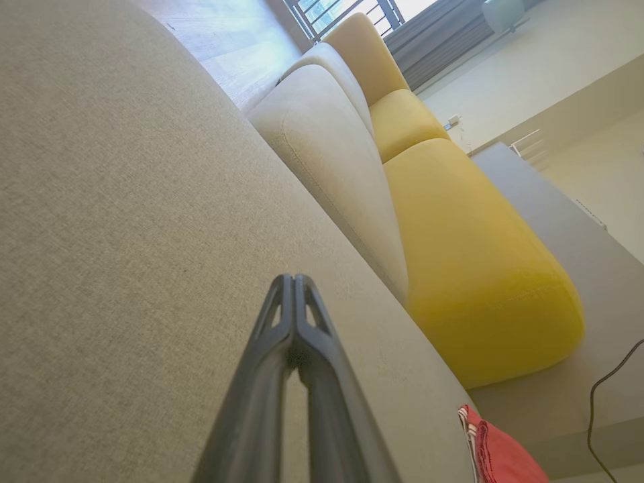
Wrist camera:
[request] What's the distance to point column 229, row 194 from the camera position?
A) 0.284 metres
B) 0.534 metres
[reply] A
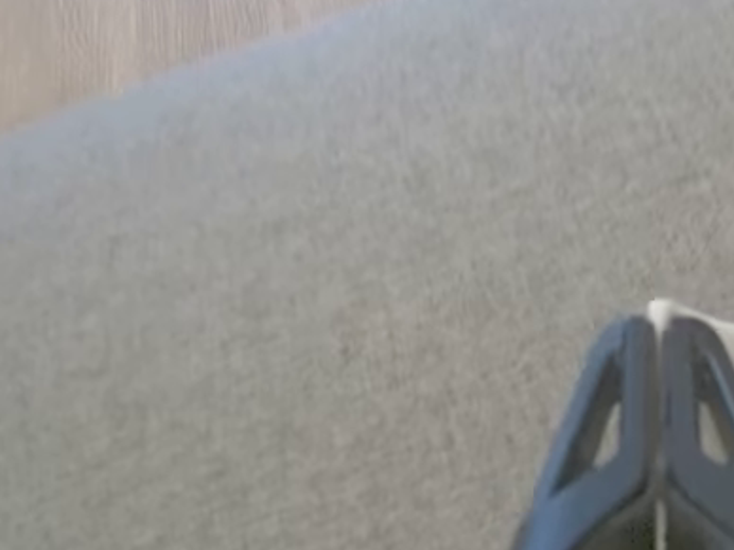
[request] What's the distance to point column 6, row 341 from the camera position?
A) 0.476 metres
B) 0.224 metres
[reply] B
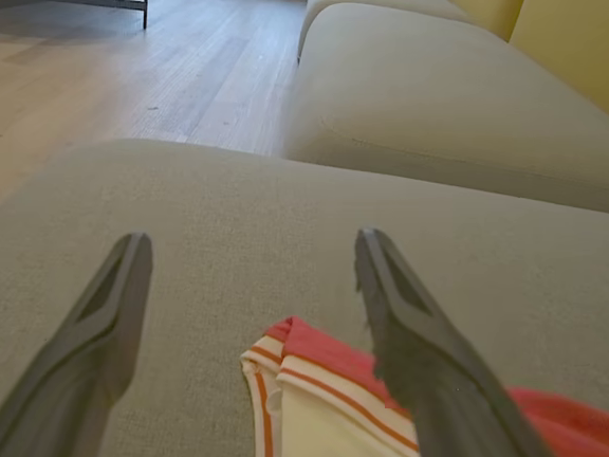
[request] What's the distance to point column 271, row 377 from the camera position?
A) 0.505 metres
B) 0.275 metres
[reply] B
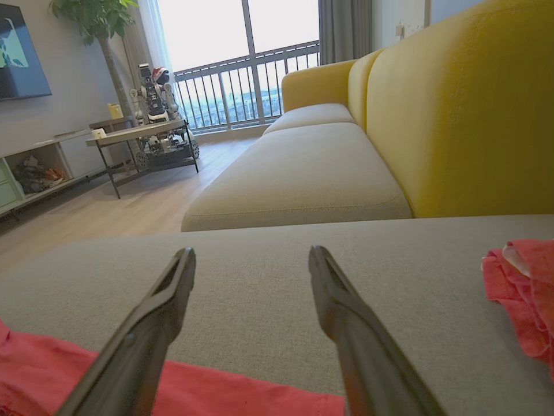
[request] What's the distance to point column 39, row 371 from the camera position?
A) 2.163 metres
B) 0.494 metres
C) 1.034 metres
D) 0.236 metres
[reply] D
